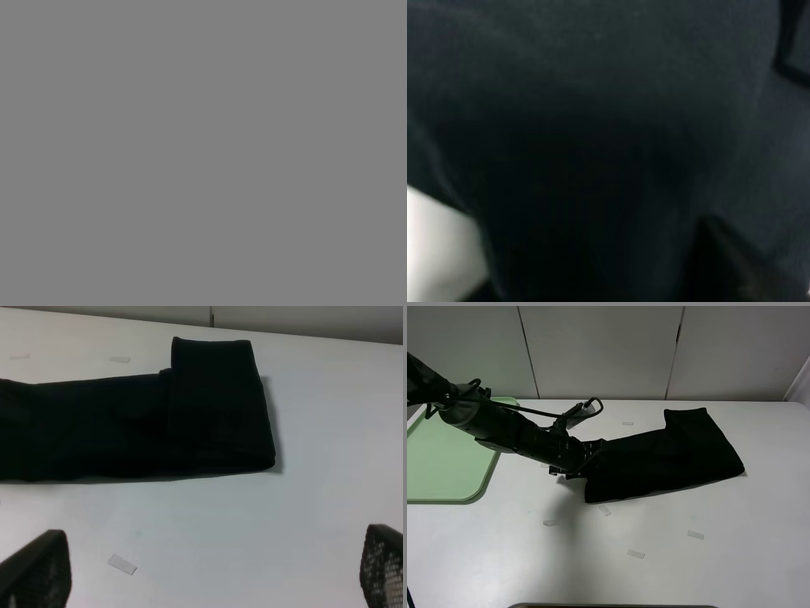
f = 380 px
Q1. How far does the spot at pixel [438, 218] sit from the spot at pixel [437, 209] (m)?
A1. The spot at pixel [437, 209] and the spot at pixel [438, 218] sit about 0.002 metres from each other.

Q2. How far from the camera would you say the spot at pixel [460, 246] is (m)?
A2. The distance between the lens and the spot at pixel [460, 246] is 0.103 metres.

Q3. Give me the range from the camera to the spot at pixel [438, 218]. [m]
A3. In this image, the depth of the spot at pixel [438, 218] is roughly 0.099 metres.

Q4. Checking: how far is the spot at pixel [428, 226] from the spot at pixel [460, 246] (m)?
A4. A string stretched from the spot at pixel [428, 226] to the spot at pixel [460, 246] would measure 0.010 metres.

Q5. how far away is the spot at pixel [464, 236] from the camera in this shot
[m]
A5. The spot at pixel [464, 236] is at a depth of 0.103 metres.

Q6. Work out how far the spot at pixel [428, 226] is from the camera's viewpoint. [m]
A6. The spot at pixel [428, 226] is at a depth of 0.098 metres.

